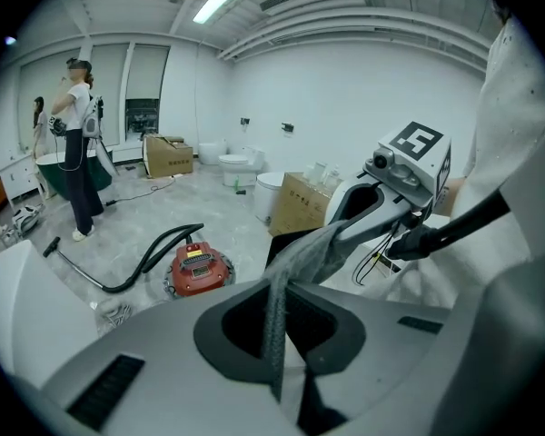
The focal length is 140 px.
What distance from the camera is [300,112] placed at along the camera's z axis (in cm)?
161.3

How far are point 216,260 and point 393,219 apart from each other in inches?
22.51

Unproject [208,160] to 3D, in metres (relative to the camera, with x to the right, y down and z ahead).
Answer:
(-1.384, -1.239, 2.674)

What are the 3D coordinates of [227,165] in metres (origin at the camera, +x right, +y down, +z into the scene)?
(-0.657, -0.760, 1.874)

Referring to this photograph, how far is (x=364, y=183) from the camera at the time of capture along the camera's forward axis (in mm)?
155

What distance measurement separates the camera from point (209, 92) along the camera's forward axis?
2.25 m

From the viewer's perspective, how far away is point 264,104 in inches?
77.08

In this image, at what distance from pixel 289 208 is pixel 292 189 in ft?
0.52

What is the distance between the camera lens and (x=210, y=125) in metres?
2.71

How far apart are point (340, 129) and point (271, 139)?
1140mm

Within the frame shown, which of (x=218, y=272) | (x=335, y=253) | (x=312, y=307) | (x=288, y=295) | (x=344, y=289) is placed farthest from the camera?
(x=344, y=289)

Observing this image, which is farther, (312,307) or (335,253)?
(335,253)

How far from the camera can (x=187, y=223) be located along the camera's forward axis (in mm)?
1217

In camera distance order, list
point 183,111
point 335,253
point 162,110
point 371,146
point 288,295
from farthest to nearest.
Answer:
point 183,111 → point 162,110 → point 371,146 → point 335,253 → point 288,295

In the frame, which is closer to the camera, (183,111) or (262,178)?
(262,178)

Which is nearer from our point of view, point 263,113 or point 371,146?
point 371,146

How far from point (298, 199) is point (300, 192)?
0.06 m

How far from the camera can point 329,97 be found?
4.219ft

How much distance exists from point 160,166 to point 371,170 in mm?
2596

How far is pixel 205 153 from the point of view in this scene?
258.3cm

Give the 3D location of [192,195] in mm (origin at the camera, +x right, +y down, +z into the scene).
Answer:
(-1046, -284, 1630)

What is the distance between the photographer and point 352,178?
6.68 inches

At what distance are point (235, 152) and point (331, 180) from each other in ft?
8.34
